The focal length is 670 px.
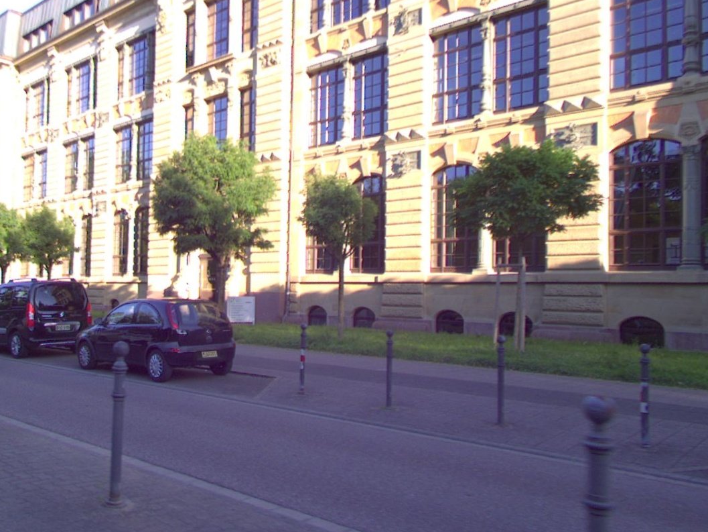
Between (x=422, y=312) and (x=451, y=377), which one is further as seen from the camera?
(x=422, y=312)

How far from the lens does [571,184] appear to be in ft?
48.4

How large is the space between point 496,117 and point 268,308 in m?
11.0

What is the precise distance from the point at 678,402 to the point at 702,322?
30.0ft

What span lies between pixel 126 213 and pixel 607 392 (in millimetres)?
28906

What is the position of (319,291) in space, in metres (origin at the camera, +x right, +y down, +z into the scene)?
(-1.39, 0.96, 25.93)

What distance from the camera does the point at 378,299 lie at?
79.5ft

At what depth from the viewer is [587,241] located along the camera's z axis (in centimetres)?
2010

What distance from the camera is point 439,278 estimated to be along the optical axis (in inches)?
894

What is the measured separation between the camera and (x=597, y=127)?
20.1 metres

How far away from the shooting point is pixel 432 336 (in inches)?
765

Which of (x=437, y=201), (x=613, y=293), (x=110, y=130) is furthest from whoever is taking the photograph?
(x=110, y=130)

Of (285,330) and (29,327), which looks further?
(285,330)

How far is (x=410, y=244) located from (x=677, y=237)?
770 centimetres

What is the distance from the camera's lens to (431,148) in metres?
23.4

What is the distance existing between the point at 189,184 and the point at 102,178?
59.5 feet

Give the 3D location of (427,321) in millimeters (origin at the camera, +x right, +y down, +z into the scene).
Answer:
(2347, 1783, 22937)

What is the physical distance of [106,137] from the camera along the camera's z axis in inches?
1397

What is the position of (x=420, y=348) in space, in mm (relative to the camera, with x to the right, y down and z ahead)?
(1524, 1876, 16164)

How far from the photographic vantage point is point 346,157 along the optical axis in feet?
83.8

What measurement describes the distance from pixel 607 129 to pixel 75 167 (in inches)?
1243

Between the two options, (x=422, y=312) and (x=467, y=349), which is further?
(x=422, y=312)

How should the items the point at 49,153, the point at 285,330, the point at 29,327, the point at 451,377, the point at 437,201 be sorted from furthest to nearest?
the point at 49,153
the point at 437,201
the point at 285,330
the point at 29,327
the point at 451,377
